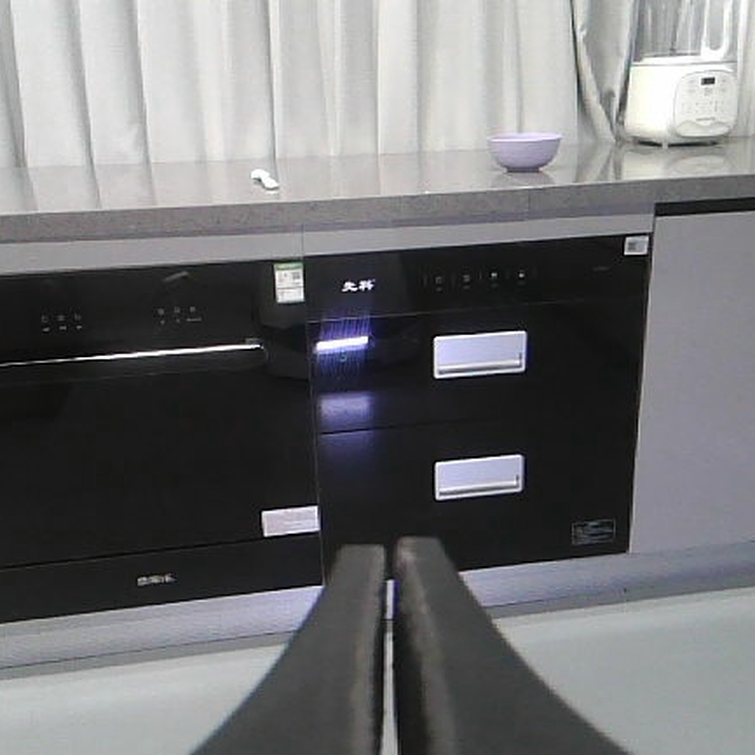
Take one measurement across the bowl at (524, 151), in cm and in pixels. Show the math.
Physical size ~ 11.2 cm
Edges: (490, 151), (555, 151)
Size in pixels = 555 - 490 = 65 px
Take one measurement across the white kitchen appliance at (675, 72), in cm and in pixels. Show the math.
Physical size ~ 21.5 cm
Edges: (630, 72), (736, 72)
Size in pixels = 736 - 630 = 106 px
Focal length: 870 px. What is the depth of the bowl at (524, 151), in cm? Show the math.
Depth = focal length * physical size / size in pixels = 870 * 11.2 / 65 = 149.9 cm
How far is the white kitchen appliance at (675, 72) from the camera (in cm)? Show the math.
Depth = focal length * physical size / size in pixels = 870 * 21.5 / 106 = 176.5 cm
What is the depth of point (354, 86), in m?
1.91
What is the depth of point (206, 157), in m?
1.93
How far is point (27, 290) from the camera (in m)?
1.33
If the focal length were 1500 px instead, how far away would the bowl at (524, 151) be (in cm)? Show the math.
Depth = focal length * physical size / size in pixels = 1500 * 11.2 / 65 = 258.5 cm
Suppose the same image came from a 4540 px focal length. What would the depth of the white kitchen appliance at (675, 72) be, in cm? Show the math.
Depth = focal length * physical size / size in pixels = 4540 * 21.5 / 106 = 920.8 cm
